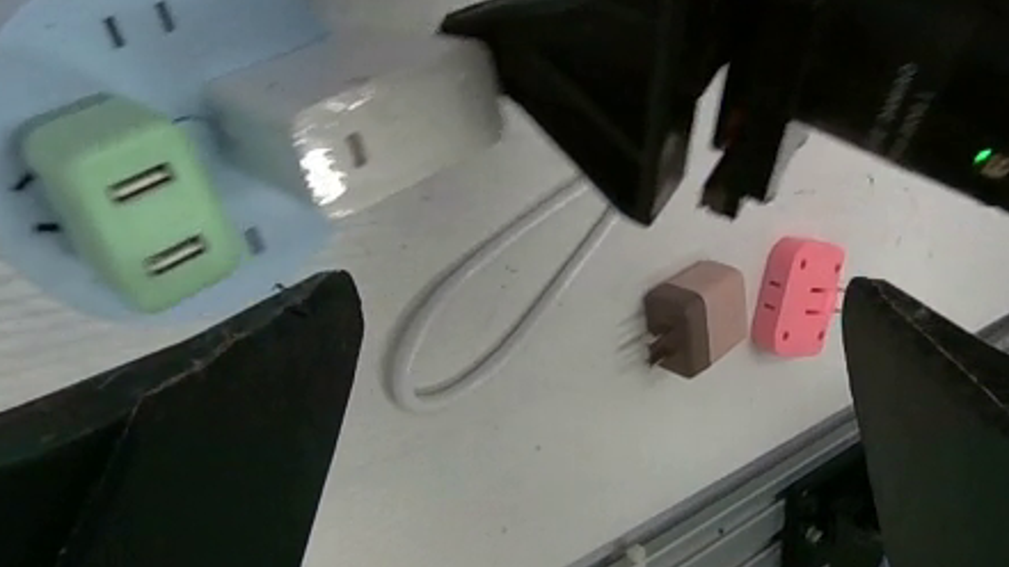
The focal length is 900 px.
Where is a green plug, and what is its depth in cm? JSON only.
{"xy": [122, 174], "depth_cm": 21.2}
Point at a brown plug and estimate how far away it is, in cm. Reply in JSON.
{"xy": [696, 312], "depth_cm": 41.1}
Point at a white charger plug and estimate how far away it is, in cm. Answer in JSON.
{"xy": [355, 117], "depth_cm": 21.5}
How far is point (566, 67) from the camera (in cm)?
22.3
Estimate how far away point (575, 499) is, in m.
0.419
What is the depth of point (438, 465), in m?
0.356
